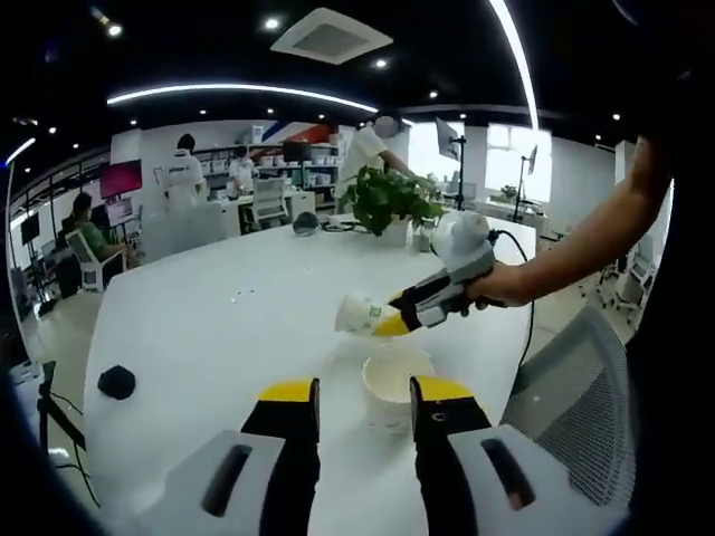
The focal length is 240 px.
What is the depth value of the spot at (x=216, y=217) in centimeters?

98.3 cm

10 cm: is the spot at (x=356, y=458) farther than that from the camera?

yes

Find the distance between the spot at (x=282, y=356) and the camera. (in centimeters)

37.3 cm

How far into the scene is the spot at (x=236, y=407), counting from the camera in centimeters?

26.3 cm

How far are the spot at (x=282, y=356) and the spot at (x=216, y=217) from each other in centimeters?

93.2 cm

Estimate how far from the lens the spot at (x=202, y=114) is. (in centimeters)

318.7 cm

